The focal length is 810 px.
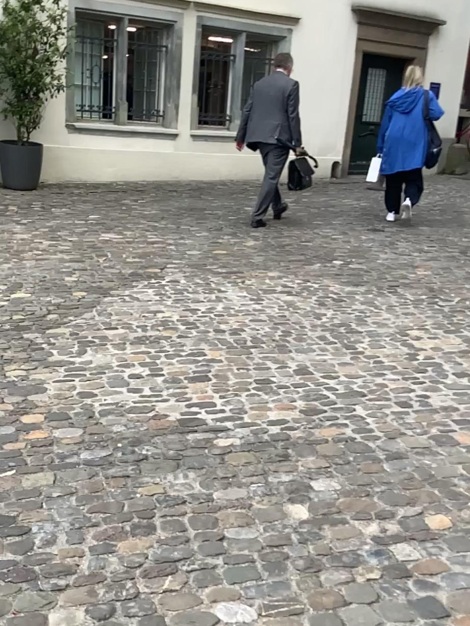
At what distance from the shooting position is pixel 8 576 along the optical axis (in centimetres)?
221

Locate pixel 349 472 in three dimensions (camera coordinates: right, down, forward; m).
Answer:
(0.42, 0.59, 2.94)

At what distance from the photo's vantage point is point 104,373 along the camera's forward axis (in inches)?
151

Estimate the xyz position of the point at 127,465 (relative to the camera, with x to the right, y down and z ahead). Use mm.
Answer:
(-392, 559, 2919)

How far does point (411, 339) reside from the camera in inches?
181

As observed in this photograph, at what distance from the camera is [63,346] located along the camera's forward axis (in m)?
4.22

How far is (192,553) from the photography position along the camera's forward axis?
2372 mm

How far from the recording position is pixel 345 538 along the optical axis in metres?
2.50

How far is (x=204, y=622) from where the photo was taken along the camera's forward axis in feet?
6.76

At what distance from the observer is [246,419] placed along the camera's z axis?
3.38m

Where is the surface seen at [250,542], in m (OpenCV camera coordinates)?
(0.05, 0.70, 2.45)

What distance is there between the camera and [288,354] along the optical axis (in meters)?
4.26

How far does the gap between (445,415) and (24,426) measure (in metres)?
1.78
